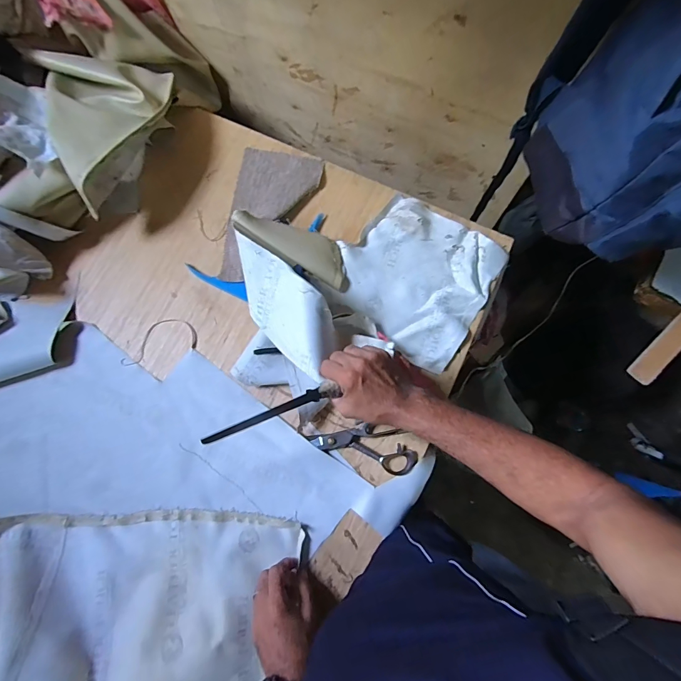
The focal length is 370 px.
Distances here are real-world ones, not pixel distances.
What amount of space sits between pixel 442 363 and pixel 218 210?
0.475 metres

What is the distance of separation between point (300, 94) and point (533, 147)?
45.8cm

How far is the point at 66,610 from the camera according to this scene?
527 millimetres

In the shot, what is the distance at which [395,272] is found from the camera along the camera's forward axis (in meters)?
0.637

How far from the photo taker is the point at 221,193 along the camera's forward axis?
674 millimetres

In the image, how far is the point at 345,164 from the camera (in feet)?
2.794

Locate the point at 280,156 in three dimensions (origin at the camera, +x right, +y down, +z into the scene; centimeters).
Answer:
(-11.1, -33.8, 68.1)

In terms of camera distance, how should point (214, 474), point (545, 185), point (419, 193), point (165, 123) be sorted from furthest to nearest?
1. point (419, 193)
2. point (165, 123)
3. point (214, 474)
4. point (545, 185)

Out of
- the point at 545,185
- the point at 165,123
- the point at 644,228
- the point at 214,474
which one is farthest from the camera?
the point at 165,123

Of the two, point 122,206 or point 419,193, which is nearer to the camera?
point 122,206

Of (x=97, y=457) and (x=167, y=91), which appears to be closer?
(x=97, y=457)

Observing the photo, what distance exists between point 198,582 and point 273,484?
0.539 feet

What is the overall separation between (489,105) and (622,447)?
1.260m

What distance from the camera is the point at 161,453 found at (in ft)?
1.913

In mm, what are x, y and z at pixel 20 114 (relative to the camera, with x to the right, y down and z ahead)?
(-532, -375, 616)

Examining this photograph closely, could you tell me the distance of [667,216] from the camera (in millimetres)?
381

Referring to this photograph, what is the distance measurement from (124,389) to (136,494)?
0.163m

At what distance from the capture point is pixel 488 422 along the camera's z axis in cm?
43.2

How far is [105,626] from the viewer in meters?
0.525

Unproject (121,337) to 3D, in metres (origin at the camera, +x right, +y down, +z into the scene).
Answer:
(-0.367, -0.005, 0.622)

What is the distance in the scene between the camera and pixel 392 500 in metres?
0.561

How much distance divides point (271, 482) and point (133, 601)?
0.829 ft

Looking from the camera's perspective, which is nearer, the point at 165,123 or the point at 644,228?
the point at 644,228
